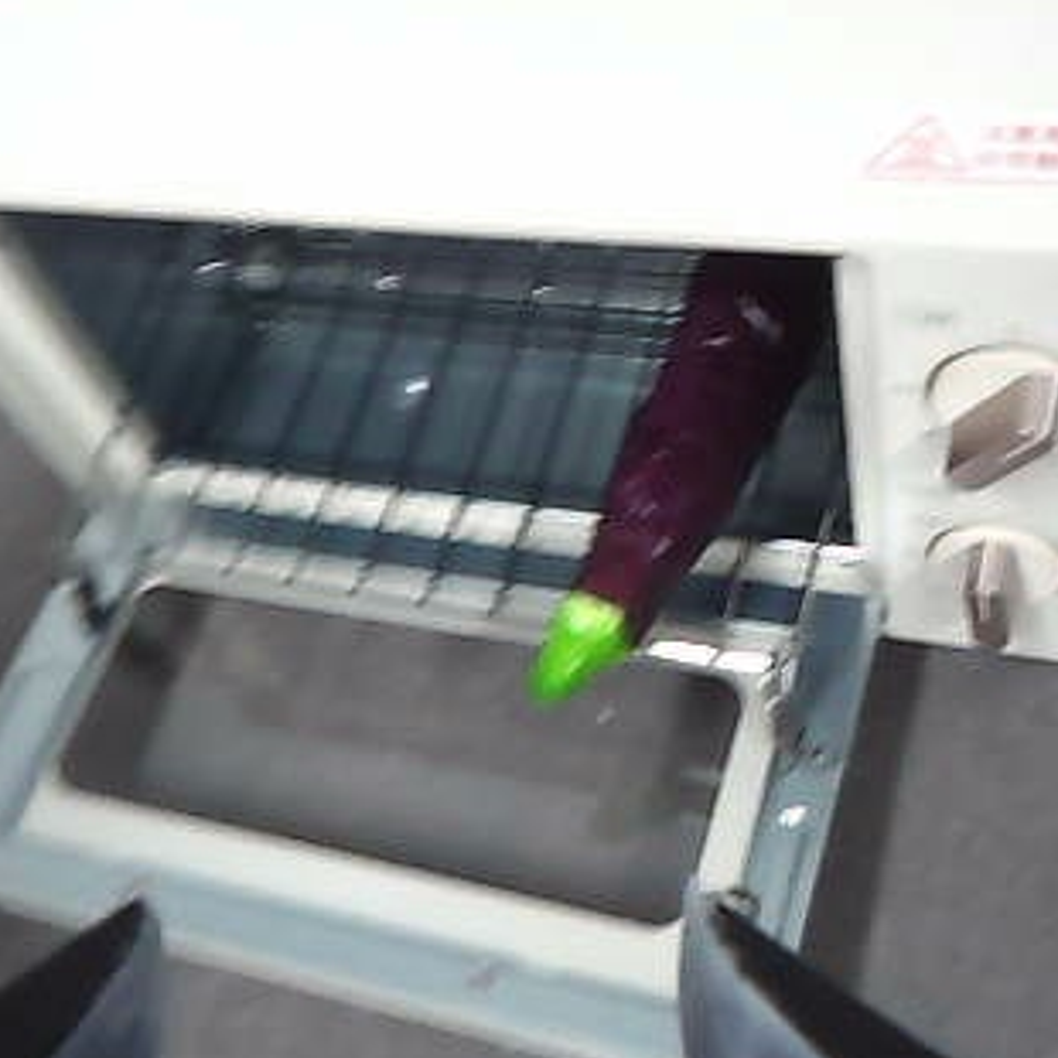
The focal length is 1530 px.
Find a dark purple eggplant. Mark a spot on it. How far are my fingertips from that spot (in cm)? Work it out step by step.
Where the fingertips would meet: pixel (432, 937), depth: about 13.4 cm
Dark purple eggplant: pixel (697, 431), depth: about 42.5 cm
Ahead = object depth - fingertip depth = 42.5 - 13.4 = 29.1 cm
Right of the fingertips: about 7.3 cm
Down from the fingertips: about -8.4 cm
Total distance = sqrt(ahead^2 + right^2 + down^2) = sqrt(29.1^2 + 7.3^2 + (-8.4)^2) = 31.2 cm
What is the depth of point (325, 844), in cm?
52.7
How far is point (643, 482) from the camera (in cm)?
42.3
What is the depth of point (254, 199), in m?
0.393
